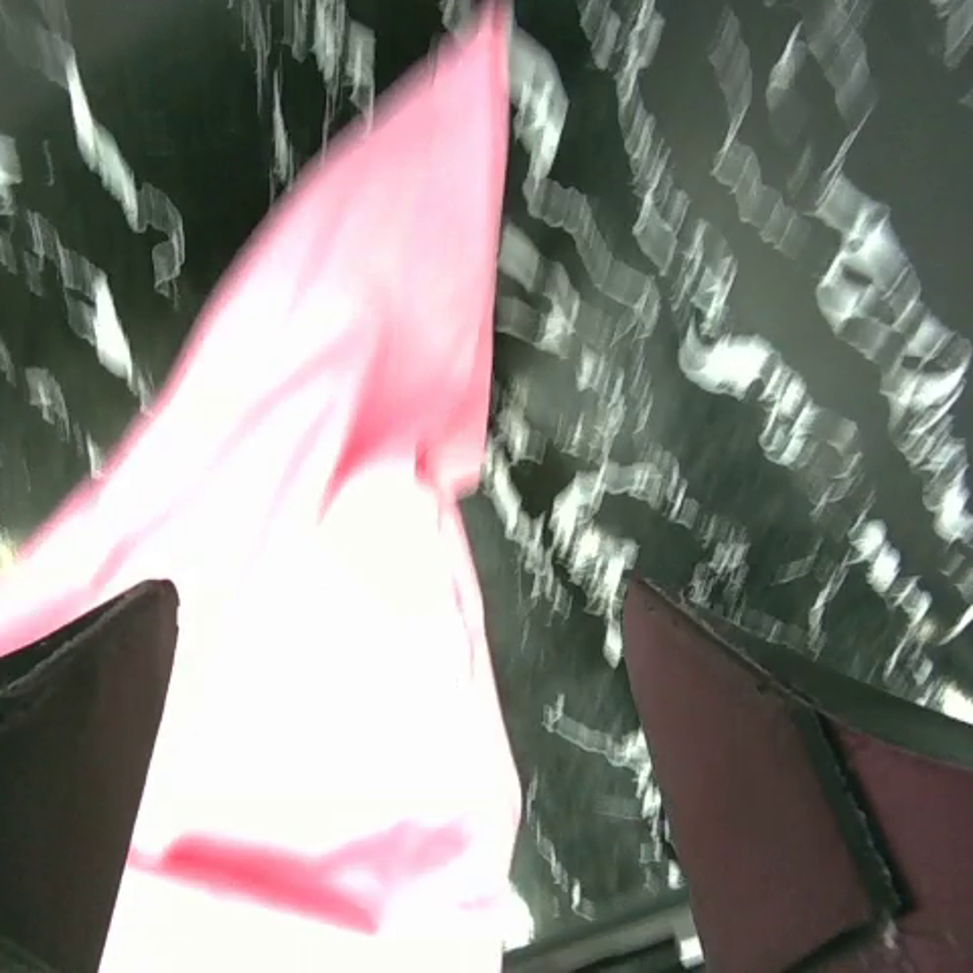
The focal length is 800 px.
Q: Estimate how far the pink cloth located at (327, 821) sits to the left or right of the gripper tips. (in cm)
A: 3.5 centimetres to the left
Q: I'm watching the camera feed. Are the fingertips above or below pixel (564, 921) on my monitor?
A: above
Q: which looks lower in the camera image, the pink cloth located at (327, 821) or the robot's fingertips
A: the pink cloth located at (327, 821)
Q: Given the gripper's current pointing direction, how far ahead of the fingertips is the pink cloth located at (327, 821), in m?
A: 0.041 metres
